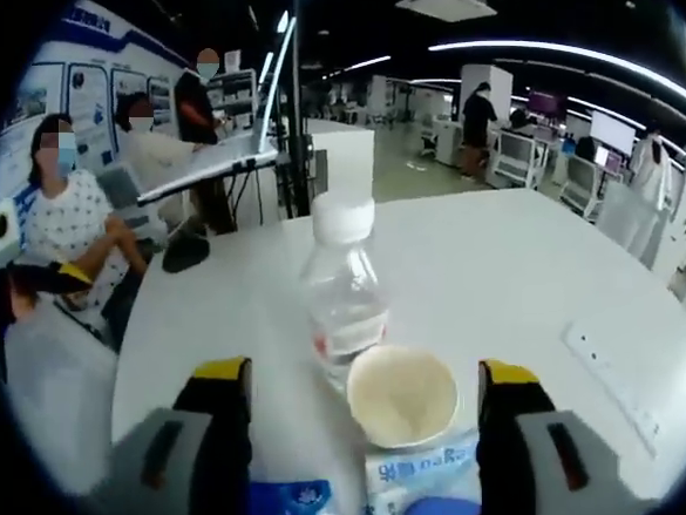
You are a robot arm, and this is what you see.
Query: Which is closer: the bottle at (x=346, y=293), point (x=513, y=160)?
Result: The bottle at (x=346, y=293).
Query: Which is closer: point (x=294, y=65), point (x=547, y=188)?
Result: Point (x=294, y=65).
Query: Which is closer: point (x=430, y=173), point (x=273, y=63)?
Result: Point (x=273, y=63).
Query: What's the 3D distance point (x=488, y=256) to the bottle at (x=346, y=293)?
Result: 34.6 cm.
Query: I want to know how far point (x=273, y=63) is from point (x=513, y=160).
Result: 261.7 cm.
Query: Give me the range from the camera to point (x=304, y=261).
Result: 37.6 cm.
